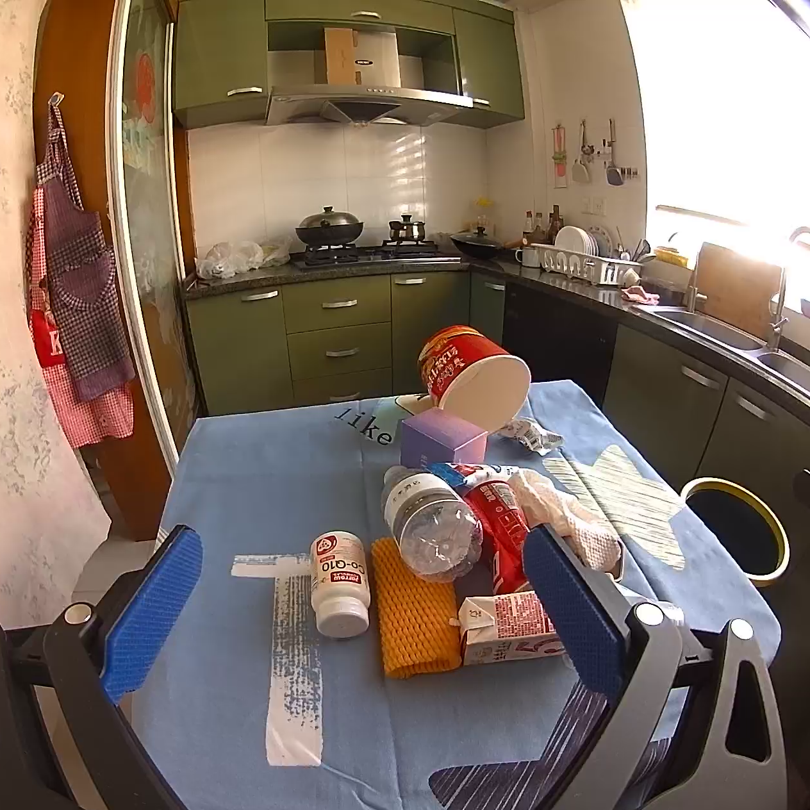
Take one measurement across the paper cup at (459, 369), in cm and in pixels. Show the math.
Real size ~ 15.4 cm
Edge pixels: (423, 347), (519, 408)
Apparent size = sqrt((519 - 423)**2 + (408 - 347)**2) = 114 px
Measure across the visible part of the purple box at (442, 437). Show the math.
Real size ~ 9.4 cm
Edge pixels: (400, 438), (486, 436)
Apparent size = sqrt((486 - 400)**2 + (438 - 436)**2) = 86 px
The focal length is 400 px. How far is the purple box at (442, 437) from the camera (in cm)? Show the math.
Depth = focal length * real size / apparent size = 400 * 9.4 / 86 = 43.7 cm
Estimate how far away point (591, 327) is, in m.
1.06
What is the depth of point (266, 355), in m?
1.64
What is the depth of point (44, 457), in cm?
78.6
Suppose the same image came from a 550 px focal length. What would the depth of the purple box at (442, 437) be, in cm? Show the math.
Depth = focal length * real size / apparent size = 550 * 9.4 / 86 = 60.1 cm
